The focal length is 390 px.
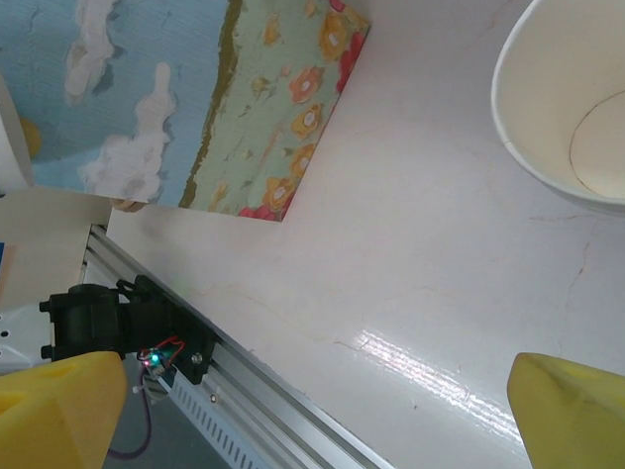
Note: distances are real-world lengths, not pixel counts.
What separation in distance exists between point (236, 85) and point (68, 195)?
0.534 m

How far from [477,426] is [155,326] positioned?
1.228 ft

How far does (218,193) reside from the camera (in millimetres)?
330

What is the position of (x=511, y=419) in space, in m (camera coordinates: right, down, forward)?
(0.133, 0.123, 0.258)

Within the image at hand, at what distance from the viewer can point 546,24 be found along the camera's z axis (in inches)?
5.51

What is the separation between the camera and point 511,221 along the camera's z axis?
0.269m

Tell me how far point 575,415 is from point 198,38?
27.1cm

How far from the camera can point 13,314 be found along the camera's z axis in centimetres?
38.2

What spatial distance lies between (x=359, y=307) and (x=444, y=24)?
0.802 ft

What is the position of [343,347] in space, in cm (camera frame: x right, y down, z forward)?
(2.7, 10.1, 34.8)

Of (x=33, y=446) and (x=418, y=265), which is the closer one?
(x=33, y=446)

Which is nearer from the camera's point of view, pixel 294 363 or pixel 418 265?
pixel 418 265

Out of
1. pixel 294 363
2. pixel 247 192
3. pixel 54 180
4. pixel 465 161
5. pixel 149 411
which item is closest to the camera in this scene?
pixel 54 180

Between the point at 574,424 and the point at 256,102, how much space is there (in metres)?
0.287

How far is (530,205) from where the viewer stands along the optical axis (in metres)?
0.262

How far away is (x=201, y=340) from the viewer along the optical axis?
0.467 meters

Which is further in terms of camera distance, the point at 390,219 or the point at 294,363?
the point at 294,363

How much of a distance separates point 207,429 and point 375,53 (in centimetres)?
45.0

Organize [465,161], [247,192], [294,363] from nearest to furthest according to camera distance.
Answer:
[465,161], [247,192], [294,363]

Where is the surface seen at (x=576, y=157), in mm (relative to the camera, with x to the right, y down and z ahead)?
(145, -42, 211)

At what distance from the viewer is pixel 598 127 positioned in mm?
205

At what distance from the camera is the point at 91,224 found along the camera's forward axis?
0.714 m

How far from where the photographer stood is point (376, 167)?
13.42 inches
